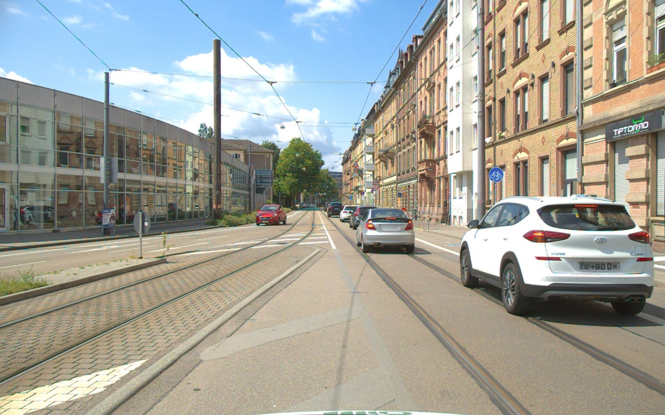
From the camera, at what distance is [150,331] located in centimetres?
687

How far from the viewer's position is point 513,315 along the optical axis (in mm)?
7915

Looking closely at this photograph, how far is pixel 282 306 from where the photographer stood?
8485 mm

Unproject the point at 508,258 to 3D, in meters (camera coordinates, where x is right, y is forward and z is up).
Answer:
(2.51, 8.23, -0.76)

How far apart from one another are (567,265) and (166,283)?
7.49m

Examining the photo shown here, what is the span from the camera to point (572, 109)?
21529mm

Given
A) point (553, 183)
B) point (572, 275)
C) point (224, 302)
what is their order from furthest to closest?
point (553, 183) > point (224, 302) > point (572, 275)

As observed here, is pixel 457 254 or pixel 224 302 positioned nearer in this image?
pixel 224 302

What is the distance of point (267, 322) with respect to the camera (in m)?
7.45

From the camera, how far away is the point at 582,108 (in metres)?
20.2

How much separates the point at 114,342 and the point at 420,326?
12.2 ft

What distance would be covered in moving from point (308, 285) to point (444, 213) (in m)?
32.9

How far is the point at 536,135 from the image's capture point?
24.5m

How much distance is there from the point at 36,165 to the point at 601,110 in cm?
2577

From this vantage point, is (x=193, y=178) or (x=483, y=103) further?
(x=193, y=178)

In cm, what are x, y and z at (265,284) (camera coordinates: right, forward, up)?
(-141, 1088, -149)

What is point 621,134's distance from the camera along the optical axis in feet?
57.3

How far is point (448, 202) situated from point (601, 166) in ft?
69.5

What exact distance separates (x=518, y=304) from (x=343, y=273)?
5451mm

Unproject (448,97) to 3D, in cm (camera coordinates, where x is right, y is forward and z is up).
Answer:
(748, 3780, 689)

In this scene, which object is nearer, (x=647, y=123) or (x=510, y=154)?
(x=647, y=123)

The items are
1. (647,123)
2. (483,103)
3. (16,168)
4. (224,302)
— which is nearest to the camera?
(224,302)

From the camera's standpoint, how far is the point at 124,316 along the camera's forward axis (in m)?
7.86
